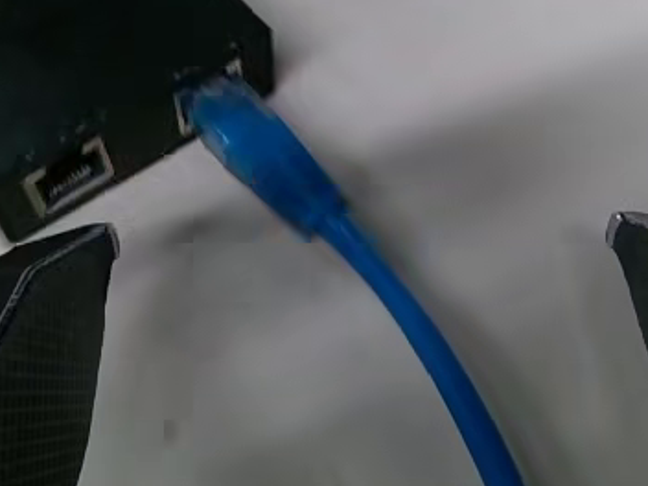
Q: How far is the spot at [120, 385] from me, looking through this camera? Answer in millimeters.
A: About 102 millimeters.
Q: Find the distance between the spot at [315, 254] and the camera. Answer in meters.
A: About 0.114 meters.
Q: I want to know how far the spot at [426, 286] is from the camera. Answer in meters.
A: About 0.112 meters.
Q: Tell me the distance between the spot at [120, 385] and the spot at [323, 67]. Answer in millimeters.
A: About 68 millimeters.
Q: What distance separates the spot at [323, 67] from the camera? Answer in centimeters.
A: About 13.4 centimeters.
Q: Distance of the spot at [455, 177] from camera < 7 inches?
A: Yes.
